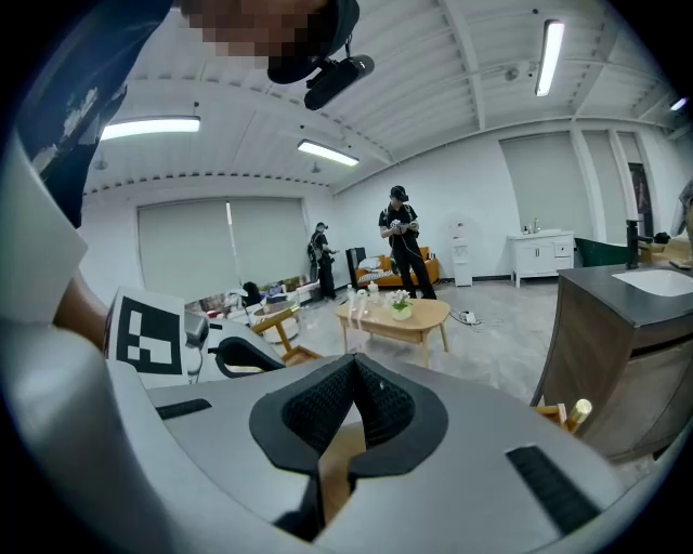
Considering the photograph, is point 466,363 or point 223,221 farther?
point 223,221

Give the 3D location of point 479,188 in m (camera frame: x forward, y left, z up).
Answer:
(2.233, -2.126, 1.507)

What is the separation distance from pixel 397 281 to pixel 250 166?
3.49 metres

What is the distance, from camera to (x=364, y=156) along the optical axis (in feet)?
9.54

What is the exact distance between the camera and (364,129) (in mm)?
2056

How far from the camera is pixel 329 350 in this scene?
162.3 cm

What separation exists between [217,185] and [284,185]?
1397 millimetres

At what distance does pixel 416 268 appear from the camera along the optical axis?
1.92 metres

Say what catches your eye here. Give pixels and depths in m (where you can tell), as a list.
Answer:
- dark cabinet [628, 358]
- low wooden table [427, 312]: 1.039 m

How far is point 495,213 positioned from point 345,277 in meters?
3.64

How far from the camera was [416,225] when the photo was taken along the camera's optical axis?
177.8 centimetres

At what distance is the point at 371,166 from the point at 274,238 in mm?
2685

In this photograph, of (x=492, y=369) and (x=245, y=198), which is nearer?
(x=492, y=369)

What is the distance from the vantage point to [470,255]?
8.613 feet

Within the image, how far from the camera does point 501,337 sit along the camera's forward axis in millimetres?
1104

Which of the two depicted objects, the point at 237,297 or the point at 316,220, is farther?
the point at 316,220

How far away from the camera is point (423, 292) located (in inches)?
77.07

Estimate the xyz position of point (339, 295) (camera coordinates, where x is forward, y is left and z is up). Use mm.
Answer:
(3740, 373, -461)
